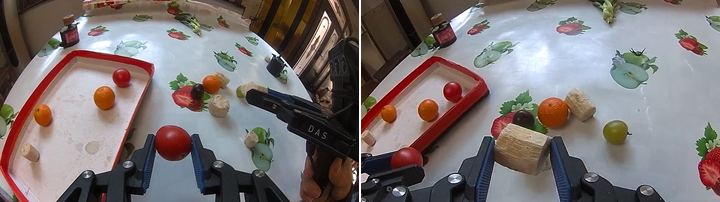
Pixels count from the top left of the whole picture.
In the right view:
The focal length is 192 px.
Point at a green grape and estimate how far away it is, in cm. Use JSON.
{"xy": [615, 132], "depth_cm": 17.9}
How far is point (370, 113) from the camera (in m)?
0.320
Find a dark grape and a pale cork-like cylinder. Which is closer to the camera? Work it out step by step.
Dark grape: pixel (523, 118), depth ≈ 22.3 cm
Pale cork-like cylinder: pixel (521, 151), depth ≈ 11.0 cm
Compare the depths: 11.0 < 22.3
Closer to the camera: pale cork-like cylinder
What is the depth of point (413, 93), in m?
0.364
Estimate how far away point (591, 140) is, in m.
0.201
